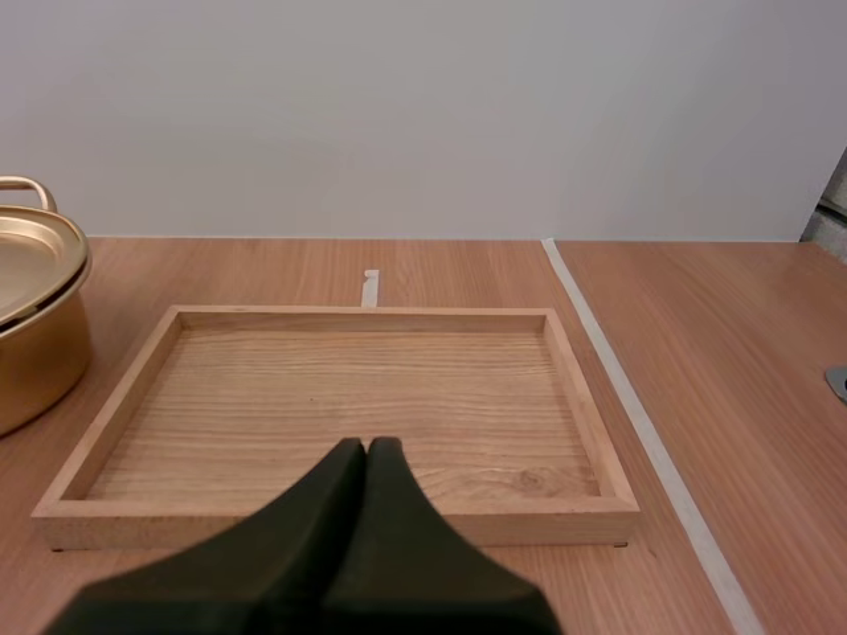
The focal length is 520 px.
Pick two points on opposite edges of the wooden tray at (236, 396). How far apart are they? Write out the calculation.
True size ≈ 26.0 cm
Opposite edges: (89, 427), (601, 423)
Size in the image = √((601 - 89)² + (427 - 423)²) = 512 px
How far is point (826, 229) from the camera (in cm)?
49.5
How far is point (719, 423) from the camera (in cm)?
30.4
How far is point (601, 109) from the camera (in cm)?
42.3
